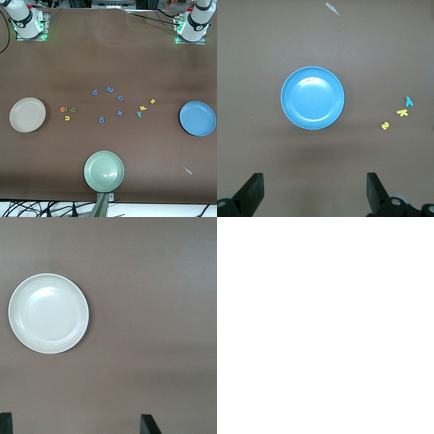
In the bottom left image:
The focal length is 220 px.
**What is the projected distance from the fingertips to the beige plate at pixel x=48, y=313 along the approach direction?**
Ignoring sideways offset, the beige plate at pixel x=48, y=313 is ahead of the fingertips along the approach axis by 41 cm.

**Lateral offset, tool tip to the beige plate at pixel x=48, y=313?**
Laterally, the beige plate at pixel x=48, y=313 lies away from the gripper tips by 10 cm to the left.

